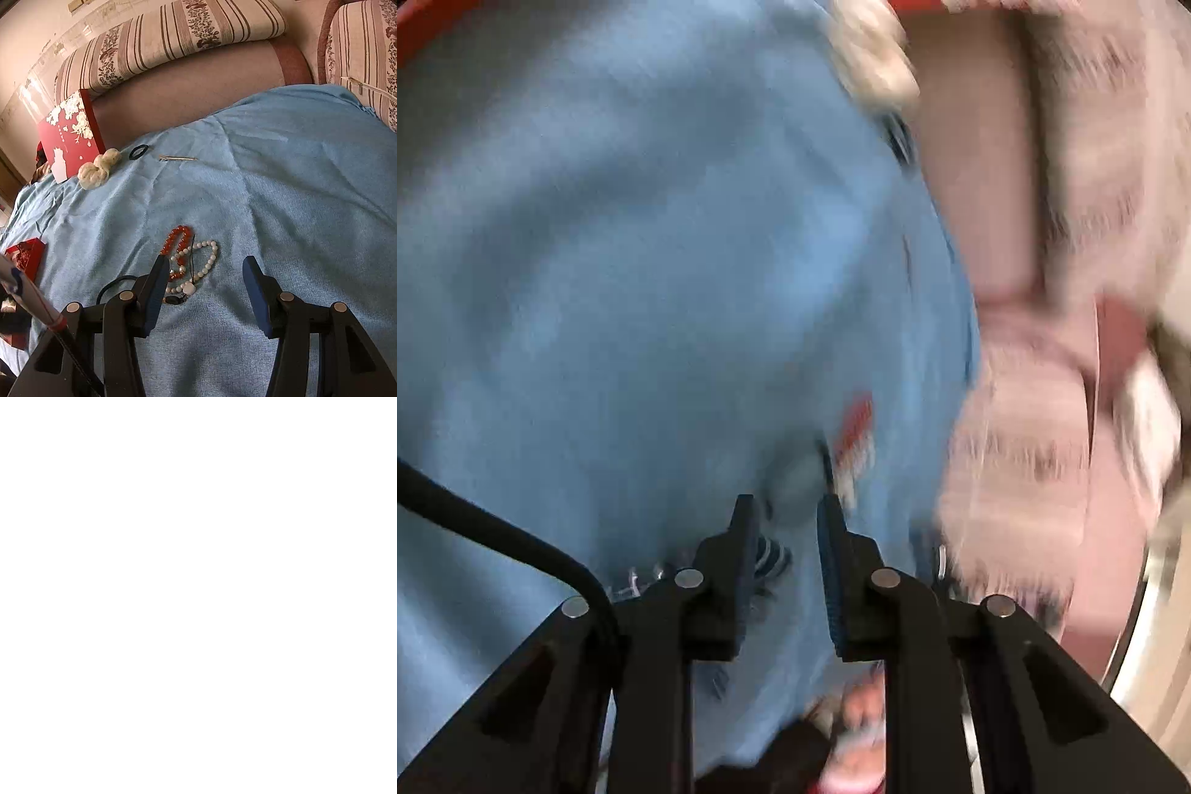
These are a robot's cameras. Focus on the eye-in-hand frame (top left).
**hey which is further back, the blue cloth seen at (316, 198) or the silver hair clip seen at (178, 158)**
It would be the silver hair clip.

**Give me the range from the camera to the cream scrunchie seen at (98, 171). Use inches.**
Somewhere near 15.2 in.

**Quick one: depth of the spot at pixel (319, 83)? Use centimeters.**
Estimated at 38.6 cm.

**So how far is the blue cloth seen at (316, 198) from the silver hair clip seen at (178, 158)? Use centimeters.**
That's roughly 23.9 cm.

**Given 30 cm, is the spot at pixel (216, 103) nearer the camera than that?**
no

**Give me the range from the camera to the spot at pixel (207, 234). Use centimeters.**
That's 21.1 cm.

